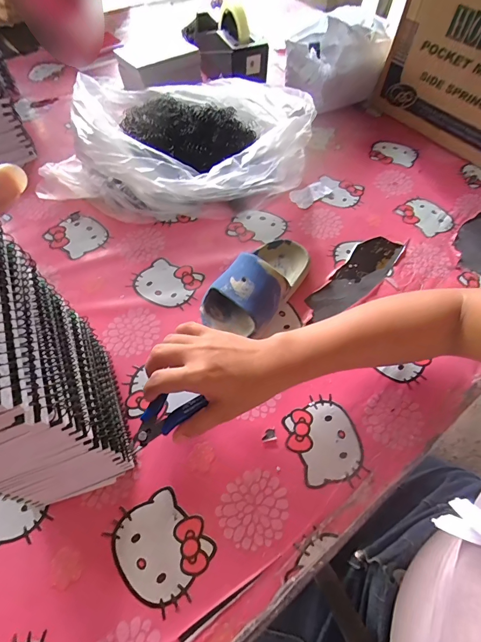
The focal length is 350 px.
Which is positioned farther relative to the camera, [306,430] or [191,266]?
[191,266]

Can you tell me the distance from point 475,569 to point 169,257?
434 mm

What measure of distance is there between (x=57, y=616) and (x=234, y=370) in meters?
0.241

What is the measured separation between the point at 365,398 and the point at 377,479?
0.082 meters

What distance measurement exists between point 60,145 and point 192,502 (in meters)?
0.721

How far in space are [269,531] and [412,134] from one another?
2.357ft

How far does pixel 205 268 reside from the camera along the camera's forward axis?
18.78 inches

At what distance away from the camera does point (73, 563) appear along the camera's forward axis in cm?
29.8

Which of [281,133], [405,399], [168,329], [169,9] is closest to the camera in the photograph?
[405,399]

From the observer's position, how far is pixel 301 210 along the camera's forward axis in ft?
1.775

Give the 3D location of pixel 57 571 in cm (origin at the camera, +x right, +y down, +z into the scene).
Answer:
(-15.5, 21.2, 29.5)

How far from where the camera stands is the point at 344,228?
20.67 inches

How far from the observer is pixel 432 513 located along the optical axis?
415 millimetres

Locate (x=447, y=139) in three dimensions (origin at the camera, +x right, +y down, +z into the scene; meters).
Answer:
(0.374, -0.327, 0.630)

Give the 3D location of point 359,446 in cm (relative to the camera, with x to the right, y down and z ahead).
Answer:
(12.1, 12.8, 35.6)

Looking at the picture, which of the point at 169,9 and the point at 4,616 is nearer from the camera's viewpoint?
the point at 4,616

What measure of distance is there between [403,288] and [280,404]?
236 mm

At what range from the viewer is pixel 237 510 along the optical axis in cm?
32.0

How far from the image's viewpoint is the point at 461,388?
39.2 cm

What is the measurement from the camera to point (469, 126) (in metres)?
0.593

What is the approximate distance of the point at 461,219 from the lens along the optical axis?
21.40 inches

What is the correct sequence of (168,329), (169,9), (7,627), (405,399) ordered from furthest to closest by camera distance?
(169,9)
(168,329)
(405,399)
(7,627)

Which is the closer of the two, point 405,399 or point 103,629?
point 103,629
